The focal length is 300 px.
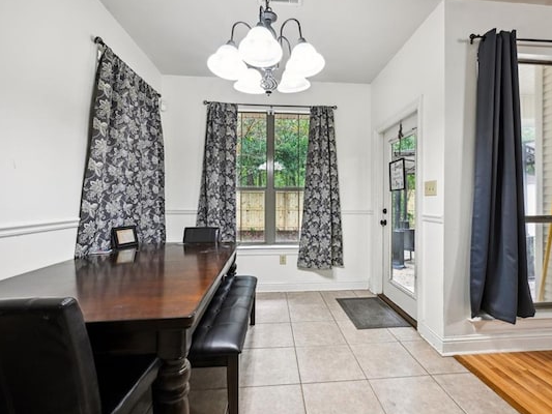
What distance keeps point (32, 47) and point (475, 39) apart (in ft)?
9.27

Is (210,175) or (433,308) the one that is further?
(210,175)

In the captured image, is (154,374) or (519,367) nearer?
(154,374)

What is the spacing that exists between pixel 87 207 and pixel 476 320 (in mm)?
2875

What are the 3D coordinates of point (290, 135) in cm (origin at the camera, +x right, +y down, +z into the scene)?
(20, -93, 386)

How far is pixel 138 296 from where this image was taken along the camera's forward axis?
1.20 metres

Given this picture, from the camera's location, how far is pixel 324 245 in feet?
11.9

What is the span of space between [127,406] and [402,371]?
165 cm

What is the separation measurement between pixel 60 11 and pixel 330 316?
3.08 metres

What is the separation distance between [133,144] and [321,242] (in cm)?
226

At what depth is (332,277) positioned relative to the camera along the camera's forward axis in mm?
3743

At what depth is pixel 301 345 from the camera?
7.61ft

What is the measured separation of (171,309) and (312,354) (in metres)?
1.48

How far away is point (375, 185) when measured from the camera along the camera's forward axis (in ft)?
11.8

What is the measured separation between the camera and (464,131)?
2.08 meters

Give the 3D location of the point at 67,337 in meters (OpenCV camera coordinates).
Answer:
(-0.53, 0.33, 0.81)

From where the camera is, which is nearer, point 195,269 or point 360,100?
point 195,269

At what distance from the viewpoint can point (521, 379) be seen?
175cm

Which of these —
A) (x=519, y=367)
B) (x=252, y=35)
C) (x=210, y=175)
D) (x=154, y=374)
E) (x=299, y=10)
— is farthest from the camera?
(x=210, y=175)

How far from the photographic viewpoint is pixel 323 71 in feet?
11.3

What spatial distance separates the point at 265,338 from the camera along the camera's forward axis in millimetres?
2435

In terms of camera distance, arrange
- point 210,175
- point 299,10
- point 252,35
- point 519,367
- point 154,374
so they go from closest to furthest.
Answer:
point 154,374 → point 252,35 → point 519,367 → point 299,10 → point 210,175

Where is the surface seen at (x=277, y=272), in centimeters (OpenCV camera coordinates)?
(2, 82, 375)
